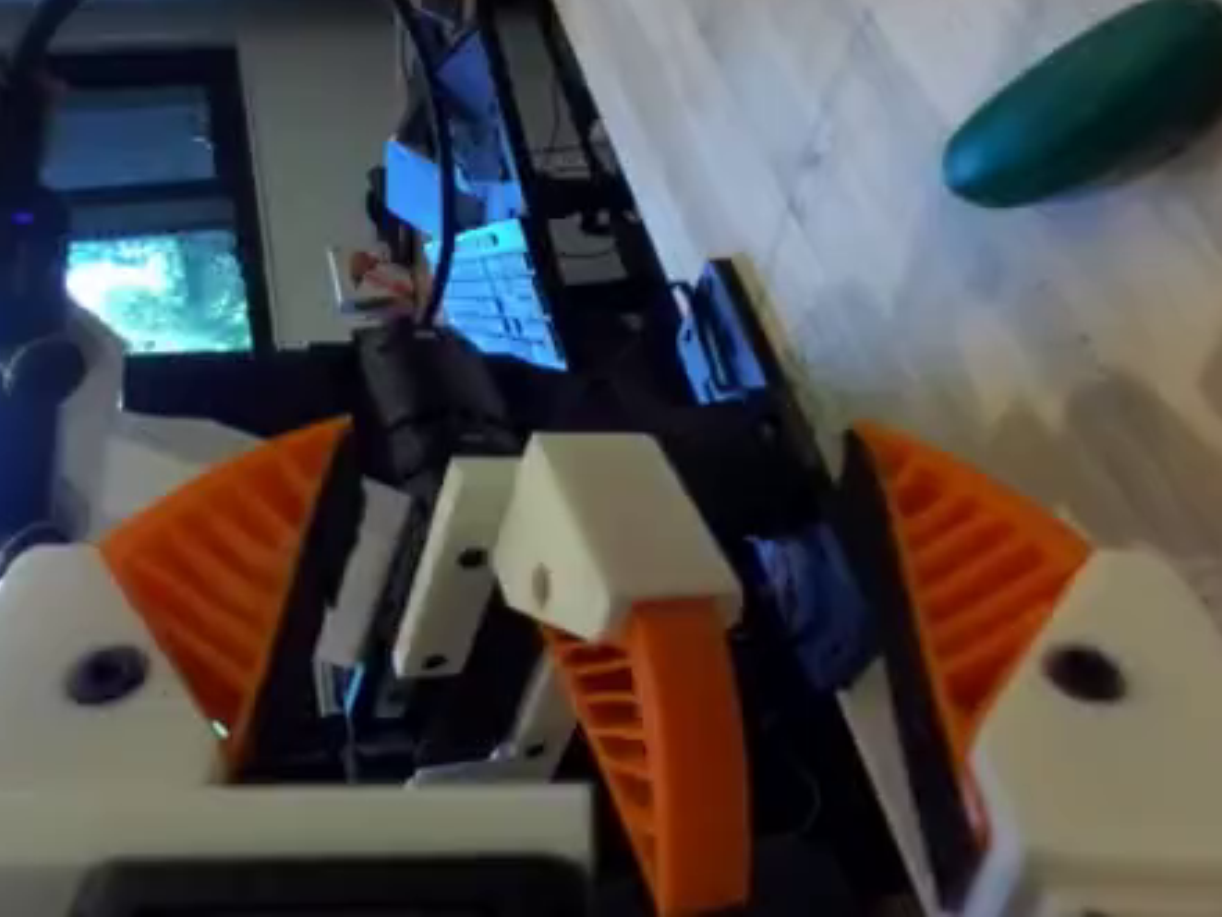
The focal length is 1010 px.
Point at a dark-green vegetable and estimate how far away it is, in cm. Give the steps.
Pixel: (1098, 101)
Edges: (1057, 47), (1132, 170)
Size in the image = √((1132 - 1057)² + (170 - 47)²) = 144 px
Physical size ≈ 3.5 cm
Distance from the camera = focal length · physical size / size in the image = 1010 · 3.5 / 144 = 24.5 cm
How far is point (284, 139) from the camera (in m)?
4.072
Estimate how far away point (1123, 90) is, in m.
0.231
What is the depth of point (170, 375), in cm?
31.5
